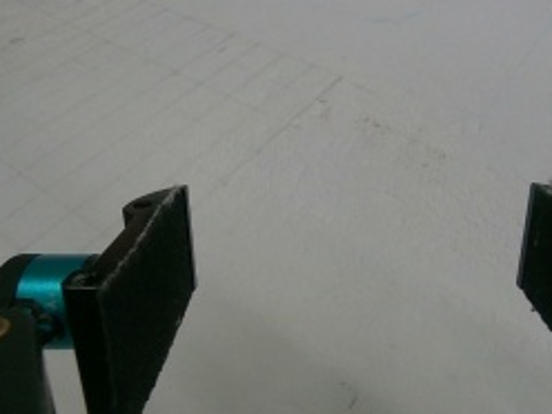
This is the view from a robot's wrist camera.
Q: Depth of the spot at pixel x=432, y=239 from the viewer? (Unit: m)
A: Depth: 0.18 m.
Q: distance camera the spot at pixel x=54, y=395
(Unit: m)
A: Its depth is about 0.15 m.
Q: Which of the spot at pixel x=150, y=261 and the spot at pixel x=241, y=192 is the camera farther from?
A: The farther one is the spot at pixel x=241, y=192.
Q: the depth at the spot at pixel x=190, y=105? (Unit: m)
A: 0.24 m.
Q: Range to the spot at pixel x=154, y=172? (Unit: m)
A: Close to 0.21 m.
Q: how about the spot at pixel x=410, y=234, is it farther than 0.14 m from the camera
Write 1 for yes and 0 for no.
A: 1
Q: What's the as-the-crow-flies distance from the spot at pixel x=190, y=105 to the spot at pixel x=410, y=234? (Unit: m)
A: ~0.13 m
